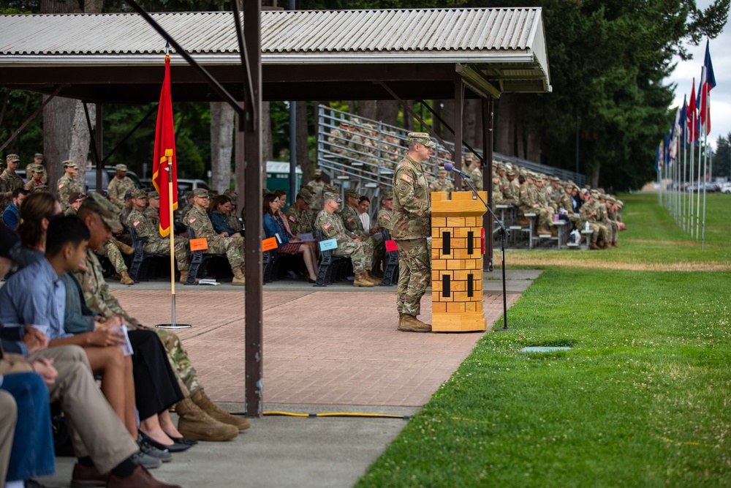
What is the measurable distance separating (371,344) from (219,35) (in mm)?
8594

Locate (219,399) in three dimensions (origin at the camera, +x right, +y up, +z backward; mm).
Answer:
(-1114, -1189, -7844)

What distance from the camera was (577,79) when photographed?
3897cm

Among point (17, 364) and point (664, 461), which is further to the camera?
point (664, 461)

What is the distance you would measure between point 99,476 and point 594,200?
2481 cm

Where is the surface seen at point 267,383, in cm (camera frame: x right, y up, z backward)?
(-81, -116, -855)

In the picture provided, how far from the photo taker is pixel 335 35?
1694cm

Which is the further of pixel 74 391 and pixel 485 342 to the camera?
pixel 485 342

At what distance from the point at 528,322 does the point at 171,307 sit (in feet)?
15.0

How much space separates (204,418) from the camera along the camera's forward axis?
6496mm

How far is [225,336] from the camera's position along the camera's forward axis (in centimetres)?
1141

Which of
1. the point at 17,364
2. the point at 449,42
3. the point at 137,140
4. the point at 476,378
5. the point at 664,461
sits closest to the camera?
the point at 17,364

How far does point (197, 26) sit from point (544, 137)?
3777 centimetres

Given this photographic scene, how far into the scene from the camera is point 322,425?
22.7 feet

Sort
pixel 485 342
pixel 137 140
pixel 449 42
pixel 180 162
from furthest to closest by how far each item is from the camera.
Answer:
pixel 180 162, pixel 137 140, pixel 449 42, pixel 485 342

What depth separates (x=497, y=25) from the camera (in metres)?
17.2

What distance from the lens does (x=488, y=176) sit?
19359 millimetres

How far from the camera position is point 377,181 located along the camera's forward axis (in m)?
26.1

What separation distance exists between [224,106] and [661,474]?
85.0 feet

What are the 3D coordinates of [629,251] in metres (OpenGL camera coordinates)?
(6.71, -0.19, -26.14)

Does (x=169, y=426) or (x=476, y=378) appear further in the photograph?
(x=476, y=378)

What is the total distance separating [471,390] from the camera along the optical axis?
7.85 m

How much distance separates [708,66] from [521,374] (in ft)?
64.0
